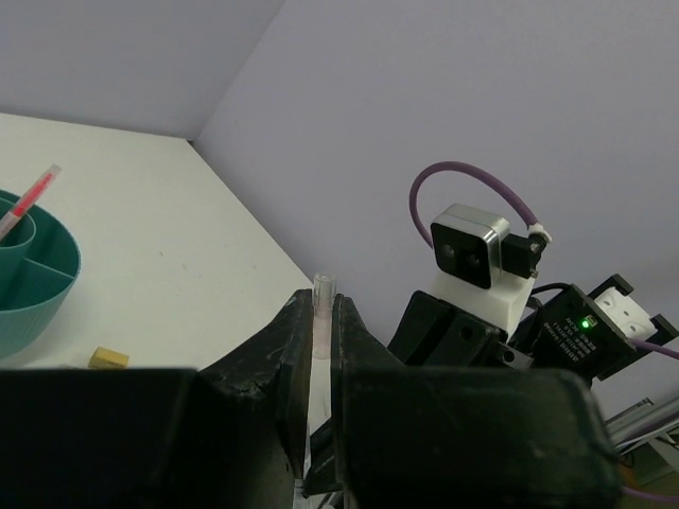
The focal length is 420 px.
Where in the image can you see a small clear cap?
[323, 288]

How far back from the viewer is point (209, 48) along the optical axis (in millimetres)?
791

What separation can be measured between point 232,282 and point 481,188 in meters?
0.46

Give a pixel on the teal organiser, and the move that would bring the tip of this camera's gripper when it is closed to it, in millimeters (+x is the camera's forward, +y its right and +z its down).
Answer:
[48, 292], offset (221, -256, 14)

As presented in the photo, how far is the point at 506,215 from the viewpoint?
726mm

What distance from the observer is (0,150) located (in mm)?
546

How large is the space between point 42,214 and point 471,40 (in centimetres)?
68.3

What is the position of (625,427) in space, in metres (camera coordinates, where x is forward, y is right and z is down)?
(0.700, 0.486, 0.288)

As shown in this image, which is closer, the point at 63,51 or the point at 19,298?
the point at 19,298

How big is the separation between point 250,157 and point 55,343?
23.77 inches

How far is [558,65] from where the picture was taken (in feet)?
2.16

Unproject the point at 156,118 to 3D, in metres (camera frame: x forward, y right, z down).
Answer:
(0.837, -0.370, -0.284)

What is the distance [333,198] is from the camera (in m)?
0.86

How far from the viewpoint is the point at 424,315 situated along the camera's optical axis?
24.4cm

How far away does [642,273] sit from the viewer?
65.6 cm

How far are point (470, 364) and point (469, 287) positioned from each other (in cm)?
4.9

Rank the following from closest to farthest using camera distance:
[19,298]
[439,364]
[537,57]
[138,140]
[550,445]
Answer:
1. [550,445]
2. [439,364]
3. [19,298]
4. [537,57]
5. [138,140]

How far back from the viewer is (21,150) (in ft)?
1.88
